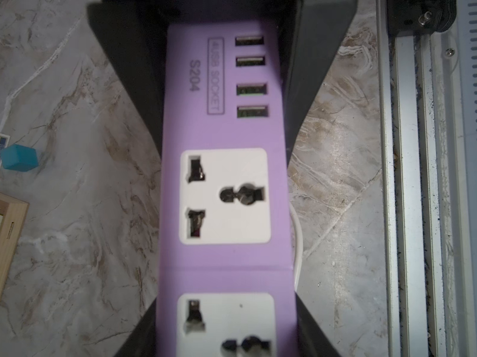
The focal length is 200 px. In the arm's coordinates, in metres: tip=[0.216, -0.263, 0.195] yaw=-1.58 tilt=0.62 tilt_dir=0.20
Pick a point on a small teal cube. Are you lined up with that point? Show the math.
Small teal cube: pixel (17, 155)
Going straight down, the gripper lands at: (227, 299)
Offset right in the image ≈ -0.344 m
Offset up in the image ≈ 0.124 m
Image right, in the arm's axes = (cos(yaw), sin(yaw)) = (cos(-1.58), sin(-1.58)) = (-0.009, -1.000)
Image up, in the arm's axes = (-sin(yaw), cos(yaw)) = (1.000, -0.009)
Move = offset right × image right + offset up × image up = -0.344 × (-0.009, -1.000) + 0.124 × (1.000, -0.009) = (0.127, 0.343) m
Target = tip + move = (0.216, -0.263) + (0.127, 0.343) = (0.343, 0.080) m
Length of the move = √(0.127² + 0.343²) = 0.366 m
Lined up (within 0.02 m)? 0.366 ≥ 0.02, so no
